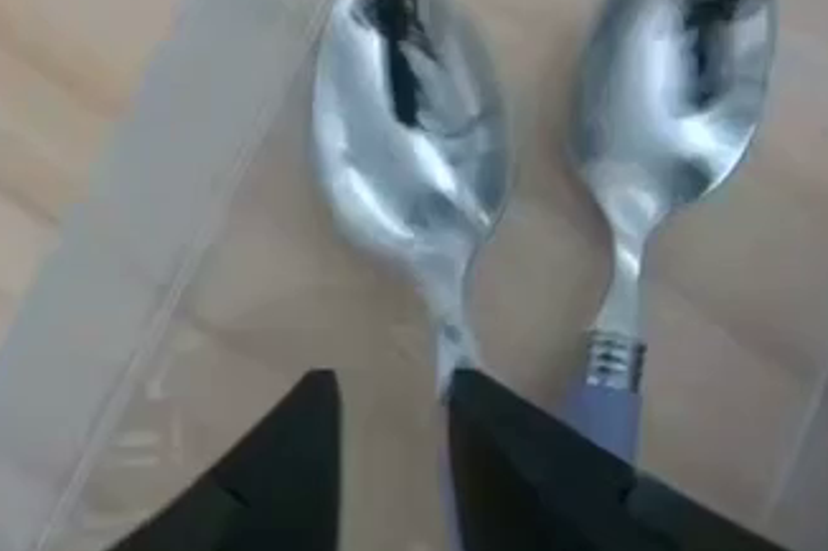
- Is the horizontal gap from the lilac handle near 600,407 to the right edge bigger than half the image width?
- no
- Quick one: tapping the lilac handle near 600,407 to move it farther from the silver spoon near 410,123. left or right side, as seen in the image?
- left
